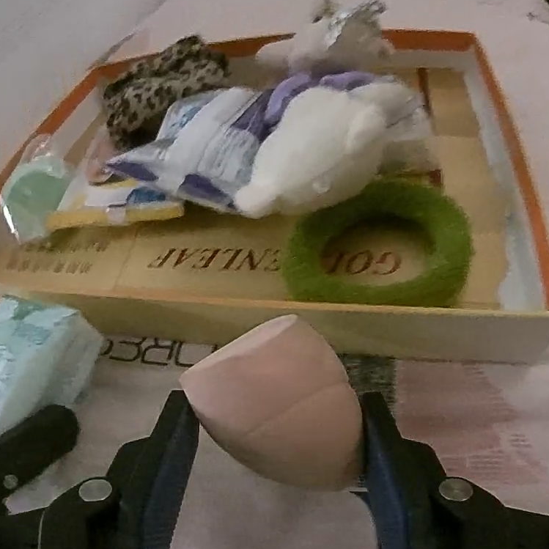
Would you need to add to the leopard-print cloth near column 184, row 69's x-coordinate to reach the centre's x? Yes
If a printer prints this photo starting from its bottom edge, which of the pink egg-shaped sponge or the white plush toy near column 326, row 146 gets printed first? The pink egg-shaped sponge
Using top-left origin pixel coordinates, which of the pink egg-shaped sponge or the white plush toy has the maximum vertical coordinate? The pink egg-shaped sponge
